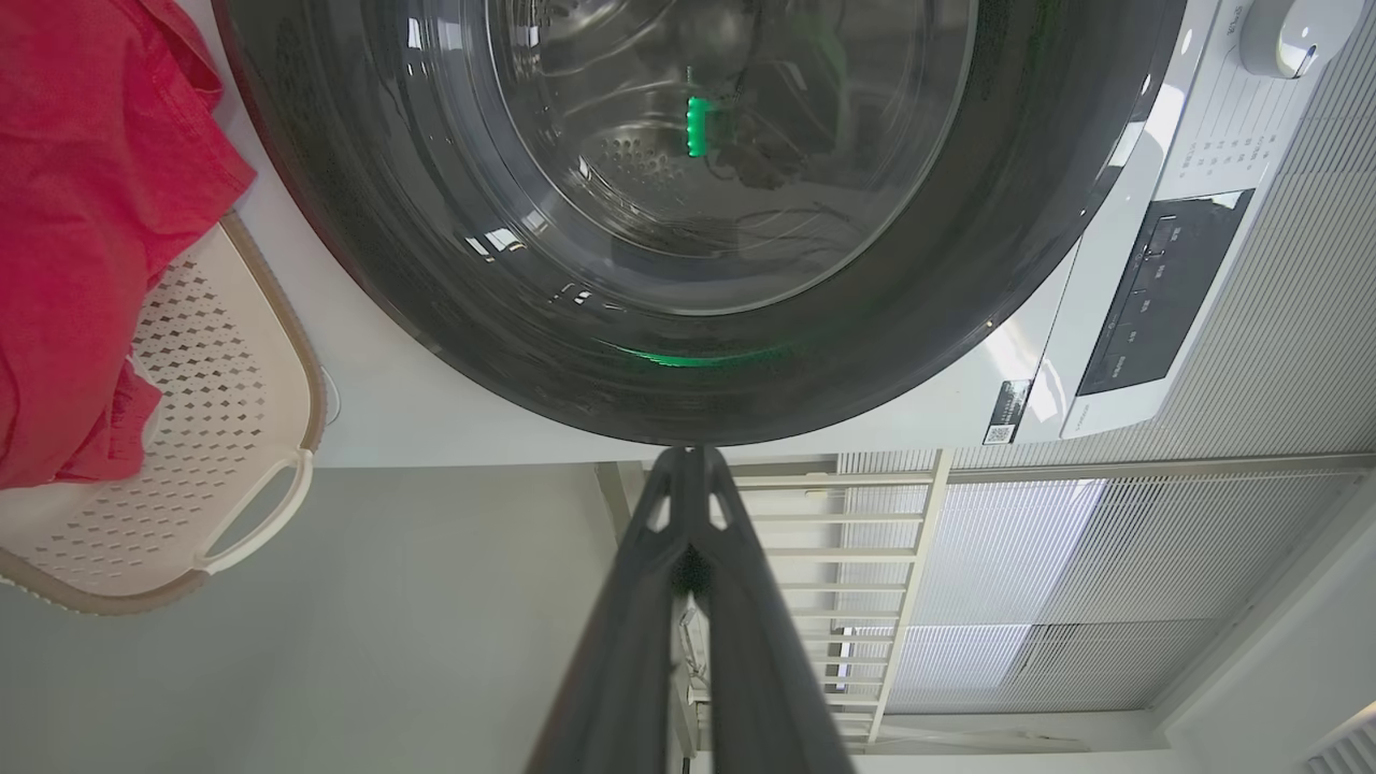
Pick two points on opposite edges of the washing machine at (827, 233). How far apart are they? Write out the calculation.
Physical span ≈ 67.0 cm
Edge pixels: (251, 233), (1246, 233)
Apparent span = 1246 - 251 = 995 px
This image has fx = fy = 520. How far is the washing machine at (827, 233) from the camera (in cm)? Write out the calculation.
Distance = focal length · physical span / apparent span = 520 · 67.0 / 995 = 35.0 cm
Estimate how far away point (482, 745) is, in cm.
85.3
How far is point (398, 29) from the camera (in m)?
0.264
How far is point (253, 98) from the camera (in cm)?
26.9
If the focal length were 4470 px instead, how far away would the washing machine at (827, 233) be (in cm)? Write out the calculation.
Distance = focal length · physical span / apparent span = 4470 · 67.0 / 995 = 301.0 cm
